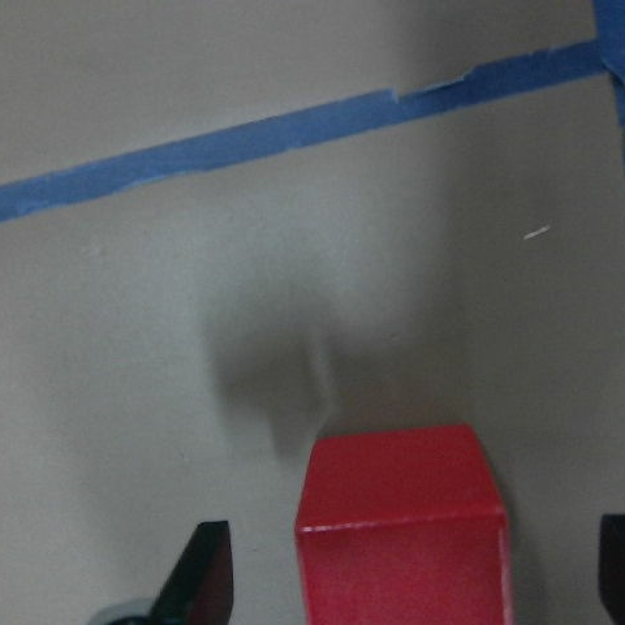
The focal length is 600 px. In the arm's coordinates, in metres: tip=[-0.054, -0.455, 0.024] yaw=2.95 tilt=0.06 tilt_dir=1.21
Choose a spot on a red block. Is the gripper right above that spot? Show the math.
Red block: pixel (402, 526)
Going straight down, the gripper lands at: (411, 531)
Error right in the image ≈ -0.002 m
Error up in the image ≈ 0.013 m
Image right, in the arm's axes = (cos(yaw), sin(yaw)) = (cos(2.95), sin(2.95)) = (-0.982, 0.190)
Image up, in the arm's axes = (-sin(yaw), cos(yaw)) = (-0.190, -0.982)
Move = error right * image right + error up * image up = -0.002 * (-0.982, 0.190) + 0.013 * (-0.190, -0.982) = (-0.001, -0.013) m
New position = tip + move = (-0.054, -0.455) + (-0.001, -0.013) = (-0.055, -0.468) m
Length of the move = sqrt((-0.001)^2 + (-0.013)^2) = 0.013 m
Lined up (within 0.02 m)? 0.013 < 0.02, so yes
